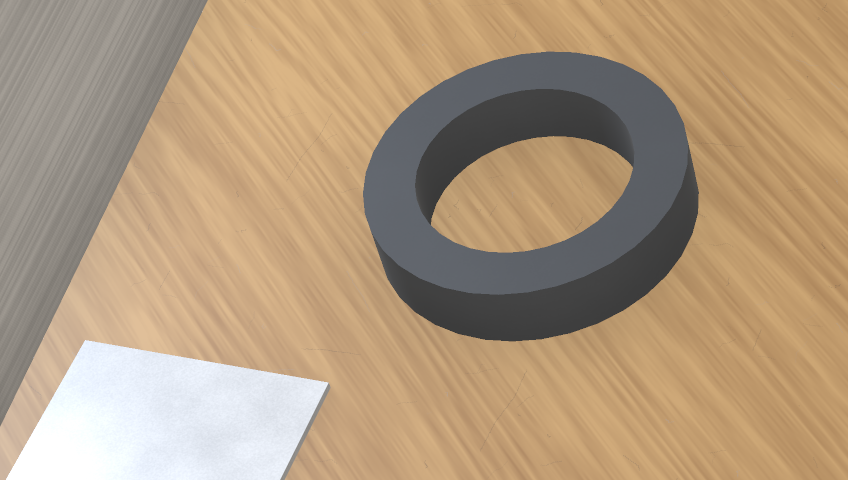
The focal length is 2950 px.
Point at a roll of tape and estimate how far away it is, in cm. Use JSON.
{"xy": [561, 270], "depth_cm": 96.6}
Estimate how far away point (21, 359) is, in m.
1.018
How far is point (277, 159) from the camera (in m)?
1.066
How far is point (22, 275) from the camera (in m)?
1.014
